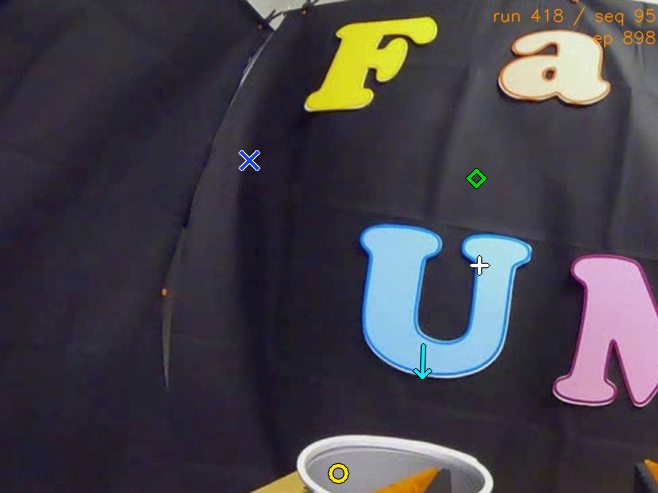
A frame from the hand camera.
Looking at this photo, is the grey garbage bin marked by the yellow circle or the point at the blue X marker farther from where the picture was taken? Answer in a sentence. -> Given the grey garbage bin marked by the yellow circle and the point at the blue X marker, the farther one from the lens is the point at the blue X marker.
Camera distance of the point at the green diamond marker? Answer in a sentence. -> From the viewpoint of this photo, the point at the green diamond marker is 0.794 metres away.
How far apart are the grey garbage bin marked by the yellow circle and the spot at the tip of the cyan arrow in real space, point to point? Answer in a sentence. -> The distance from the grey garbage bin marked by the yellow circle to the spot at the tip of the cyan arrow is 0.363 metres.
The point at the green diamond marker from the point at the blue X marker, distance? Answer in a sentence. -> The 3D distance between the point at the green diamond marker and the point at the blue X marker comes to 0.639 metres.
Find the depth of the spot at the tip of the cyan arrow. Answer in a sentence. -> The distance from the camera to the spot at the tip of the cyan arrow comes out to 0.784 metres.
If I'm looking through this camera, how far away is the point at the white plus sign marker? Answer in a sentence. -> The depth of the point at the white plus sign marker is 0.750 metres.
